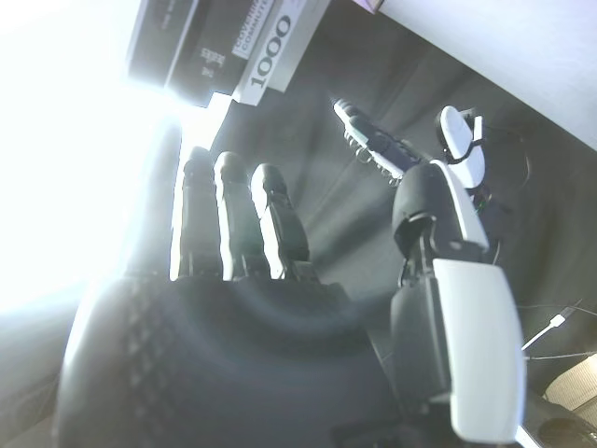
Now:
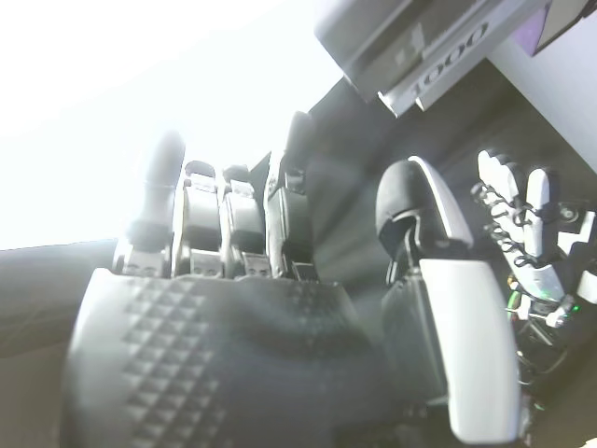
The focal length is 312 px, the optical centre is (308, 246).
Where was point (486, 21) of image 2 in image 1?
[283, 15]
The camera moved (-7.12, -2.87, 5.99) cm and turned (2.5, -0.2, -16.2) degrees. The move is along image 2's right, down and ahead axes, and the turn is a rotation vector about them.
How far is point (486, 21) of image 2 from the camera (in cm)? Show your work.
Same point in image 1: (283, 15)
Lens distortion: too large to triangulate
Depth ~ 17.2 cm
